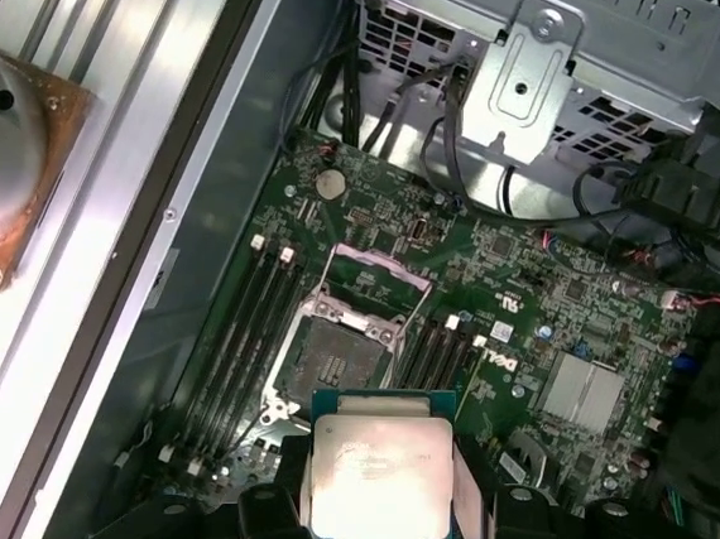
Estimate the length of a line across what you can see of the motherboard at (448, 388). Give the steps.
Physical span ≈ 30.6 cm
Edge pixels: (217, 296), (646, 467)
Span in pixels = sqrt((646 - 217)^2 + (467 - 296)^2) = 462 px
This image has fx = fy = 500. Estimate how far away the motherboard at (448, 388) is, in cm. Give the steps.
Distance from the camera = focal length * physical span / span in pixels = 500 * 30.6 / 462 = 33.1 cm
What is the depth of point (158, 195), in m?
0.186
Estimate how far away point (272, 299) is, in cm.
33.3
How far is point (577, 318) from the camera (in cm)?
33.9
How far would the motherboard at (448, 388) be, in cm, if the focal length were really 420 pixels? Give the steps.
Distance from the camera = focal length * physical span / span in pixels = 420 * 30.6 / 462 = 27.8 cm
